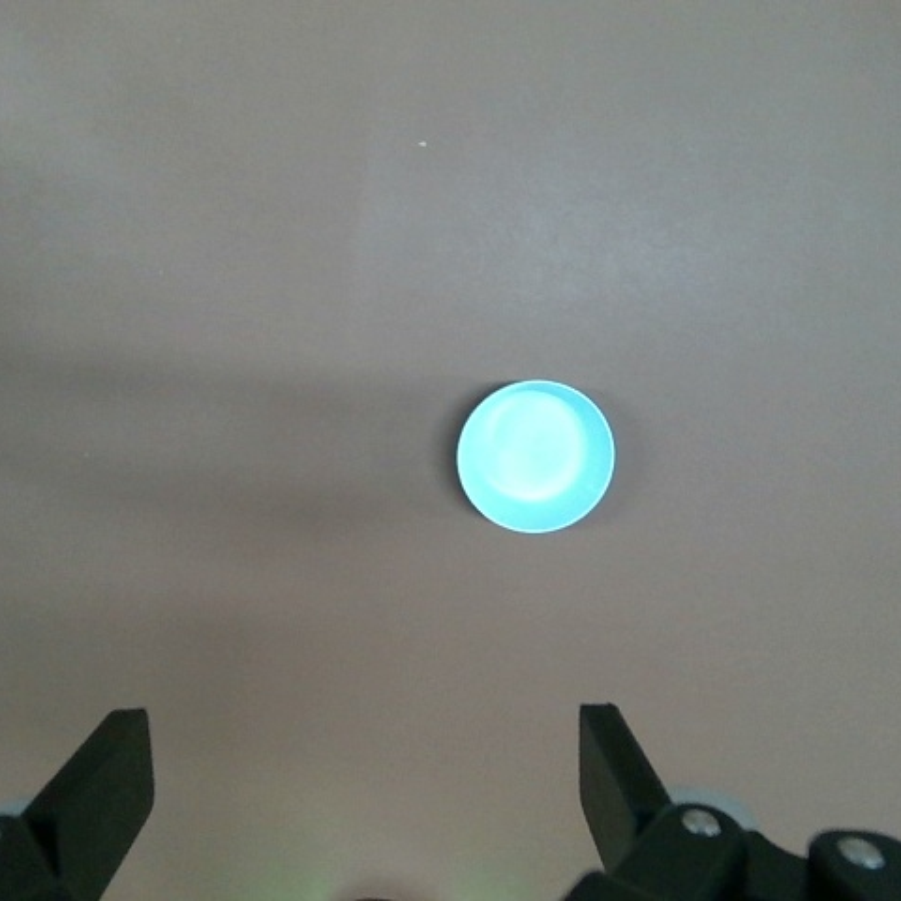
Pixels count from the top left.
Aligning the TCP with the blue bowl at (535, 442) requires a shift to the right.
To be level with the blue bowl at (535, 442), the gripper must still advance 0.42 m.
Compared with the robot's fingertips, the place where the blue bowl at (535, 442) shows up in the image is higher.
